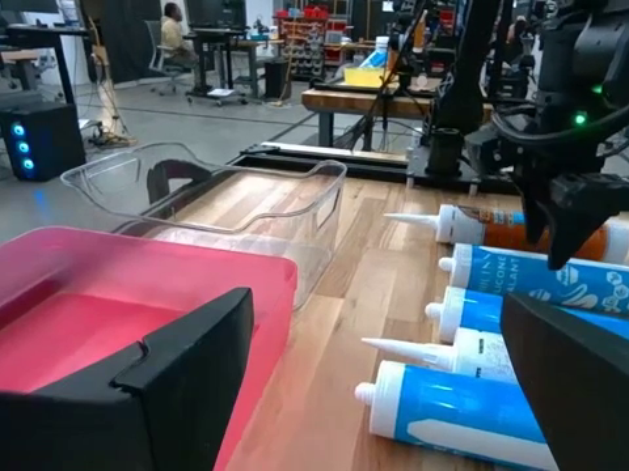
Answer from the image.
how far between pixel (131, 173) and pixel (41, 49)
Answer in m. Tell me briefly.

Between pixel (131, 173) and pixel (41, 49), the distance is 3.45 m.

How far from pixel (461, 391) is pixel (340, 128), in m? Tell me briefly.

The distance separating pixel (340, 128) and pixel (461, 391) is roughly 1.67 m.

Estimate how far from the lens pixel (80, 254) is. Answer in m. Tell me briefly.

The picture puts pixel (80, 254) at a depth of 0.40 m.

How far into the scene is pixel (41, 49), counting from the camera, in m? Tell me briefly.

The camera is separated from pixel (41, 49) by 3.28 m.

